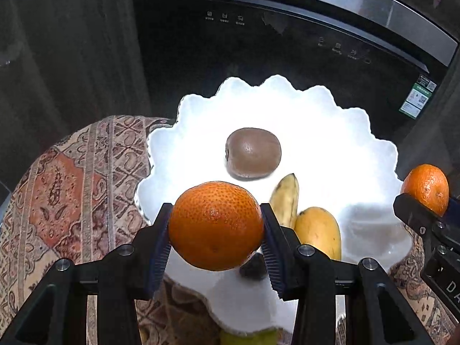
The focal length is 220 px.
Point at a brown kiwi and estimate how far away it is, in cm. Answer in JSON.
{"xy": [253, 152], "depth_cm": 22.1}
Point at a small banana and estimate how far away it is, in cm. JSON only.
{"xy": [286, 199], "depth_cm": 20.6}
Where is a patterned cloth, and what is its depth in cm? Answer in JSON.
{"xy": [67, 191], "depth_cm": 23.8}
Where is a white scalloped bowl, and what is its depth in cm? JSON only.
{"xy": [337, 138], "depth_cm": 25.6}
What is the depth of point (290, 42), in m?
0.311
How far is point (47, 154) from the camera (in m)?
0.272
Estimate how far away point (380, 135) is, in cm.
34.7
